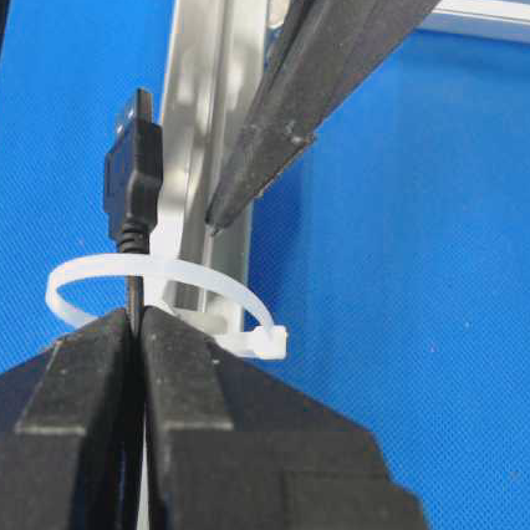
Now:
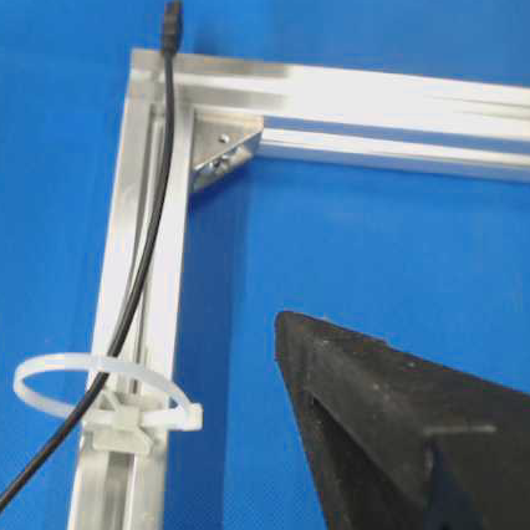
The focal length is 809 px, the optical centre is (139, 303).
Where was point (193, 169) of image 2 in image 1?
[269, 28]
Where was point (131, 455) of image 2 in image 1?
hidden
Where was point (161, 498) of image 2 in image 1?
hidden
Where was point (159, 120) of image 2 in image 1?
out of view
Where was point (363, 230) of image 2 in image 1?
[472, 115]
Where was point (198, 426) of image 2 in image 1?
[281, 354]
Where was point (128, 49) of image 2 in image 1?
out of view
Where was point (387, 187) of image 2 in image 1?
[501, 62]
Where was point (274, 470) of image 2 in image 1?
[362, 407]
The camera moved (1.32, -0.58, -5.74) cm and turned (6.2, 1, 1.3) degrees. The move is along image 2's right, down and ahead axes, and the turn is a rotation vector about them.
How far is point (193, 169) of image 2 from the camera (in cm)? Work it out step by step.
In image 1: (269, 28)
Lens distortion: small
With the camera's turn undone = (269, 28) rotated by (-6.2, -1, -1.3) degrees = (246, 121)
Parallax in x = 246 − 193 = 53 px
Pixels from centre = 246 − 139 = 107 px
Depth = (focal length × move right − pixels from centre × move ahead) ÷ parallax = (809 × 1.32 − 107 × (-5.74)) ÷ 53 = (1067.88 − (-614.18)) ÷ 53 = 1682.06 ÷ 53 = 31.7 cm
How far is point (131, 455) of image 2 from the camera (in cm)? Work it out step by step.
In image 1: hidden, so can't triangulate
Depth by eye ≈ 26.2 cm
